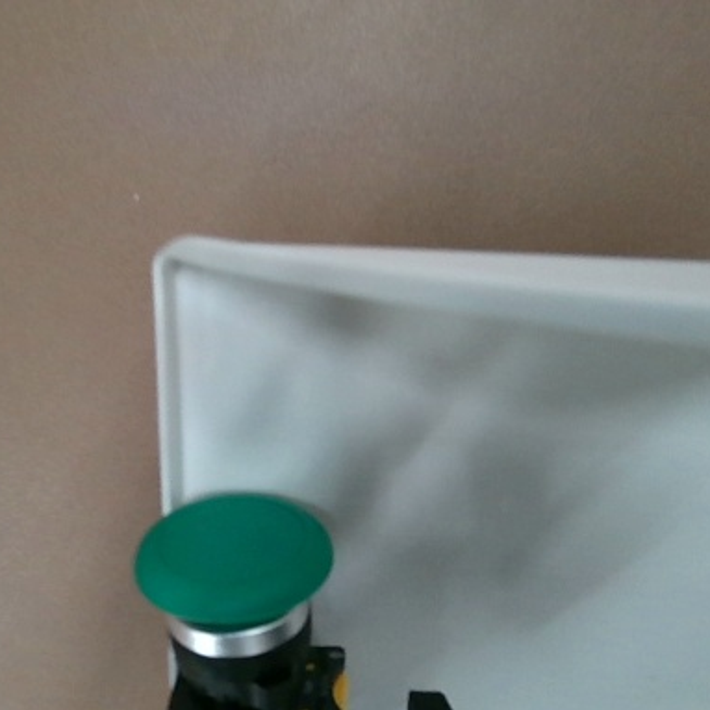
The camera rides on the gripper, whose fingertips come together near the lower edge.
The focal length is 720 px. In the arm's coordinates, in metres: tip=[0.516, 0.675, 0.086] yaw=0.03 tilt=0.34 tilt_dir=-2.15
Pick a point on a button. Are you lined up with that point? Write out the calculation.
Button: pixel (238, 649)
Going straight down, the gripper lands at: (204, 709)
Offset right in the picture ≈ 0.012 m
Offset up in the picture ≈ 0.031 m
Picture right, in the arm's axes = (cos(yaw), sin(yaw)) = (cos(0.03), sin(0.03)) = (1.000, 0.030)
Picture up, in the arm's axes = (-sin(yaw), cos(yaw)) = (-0.030, 1.000)
Move = offset right × picture right + offset up × picture up = 0.012 × (1.000, 0.030) + 0.031 × (-0.030, 1.000) = (0.011, 0.031) m
New position = tip + move = (0.516, 0.675) + (0.011, 0.031) = (0.527, 0.706) m
Distance to move = √(0.011² + 0.031²) = 0.033 m
Lined up (within 0.02 m)? 0.033 ≥ 0.02, so no
